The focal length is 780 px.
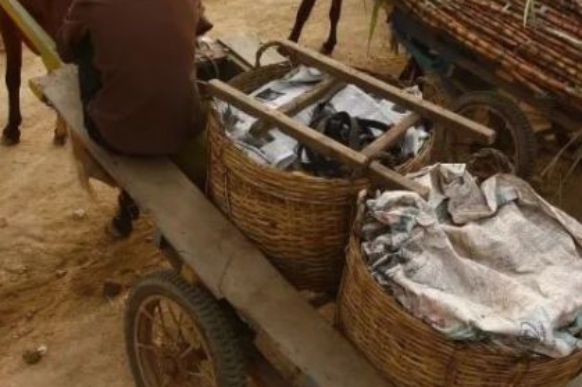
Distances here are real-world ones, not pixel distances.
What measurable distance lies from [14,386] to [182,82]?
1713 mm

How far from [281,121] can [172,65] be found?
788 mm

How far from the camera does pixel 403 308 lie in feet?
7.41

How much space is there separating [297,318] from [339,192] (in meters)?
0.48

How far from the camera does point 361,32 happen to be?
8.28 meters

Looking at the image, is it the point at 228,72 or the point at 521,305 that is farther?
the point at 228,72

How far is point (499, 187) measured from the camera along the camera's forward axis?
2.60 meters

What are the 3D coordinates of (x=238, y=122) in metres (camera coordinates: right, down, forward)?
(-0.21, -0.28, 2.98)

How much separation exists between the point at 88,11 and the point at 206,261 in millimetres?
1160

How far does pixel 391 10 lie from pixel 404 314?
3510 millimetres

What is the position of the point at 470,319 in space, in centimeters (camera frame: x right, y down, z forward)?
(47, 33, 214)

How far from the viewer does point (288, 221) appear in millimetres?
2727

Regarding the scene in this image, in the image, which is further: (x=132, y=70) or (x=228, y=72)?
(x=228, y=72)

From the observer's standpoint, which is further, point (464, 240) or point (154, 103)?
point (154, 103)

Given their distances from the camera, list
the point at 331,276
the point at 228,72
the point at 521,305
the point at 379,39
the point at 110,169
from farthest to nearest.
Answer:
the point at 379,39
the point at 228,72
the point at 110,169
the point at 331,276
the point at 521,305

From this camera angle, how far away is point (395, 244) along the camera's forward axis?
237cm

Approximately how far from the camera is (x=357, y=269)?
2.41 m

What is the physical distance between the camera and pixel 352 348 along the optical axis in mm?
2645

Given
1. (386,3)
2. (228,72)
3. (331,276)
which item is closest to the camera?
(331,276)

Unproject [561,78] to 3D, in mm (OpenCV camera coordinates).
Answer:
(1429, -620, 4232)

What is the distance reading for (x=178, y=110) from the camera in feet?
10.9

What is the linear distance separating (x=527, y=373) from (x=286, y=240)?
94cm

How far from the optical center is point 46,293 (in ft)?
14.3
